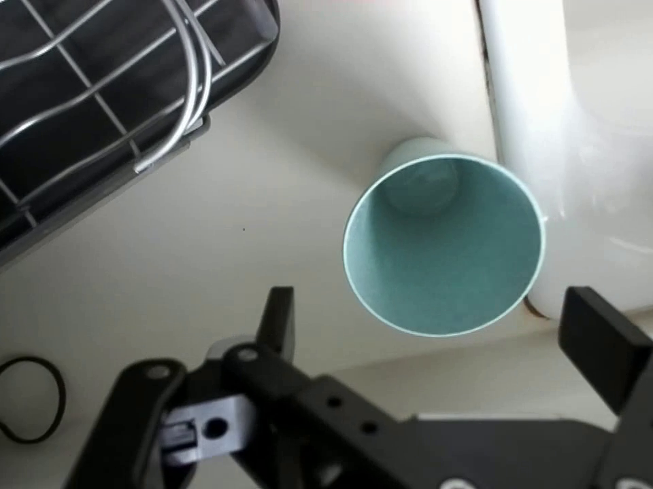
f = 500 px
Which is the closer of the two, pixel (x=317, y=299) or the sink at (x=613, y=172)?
The sink at (x=613, y=172)
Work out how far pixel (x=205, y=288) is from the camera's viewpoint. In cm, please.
About 38.3 cm
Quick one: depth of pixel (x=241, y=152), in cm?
About 33.8 cm
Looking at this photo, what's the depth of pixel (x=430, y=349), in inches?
About 15.4 in
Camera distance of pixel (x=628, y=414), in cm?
About 8.7 cm
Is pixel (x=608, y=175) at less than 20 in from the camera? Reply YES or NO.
YES
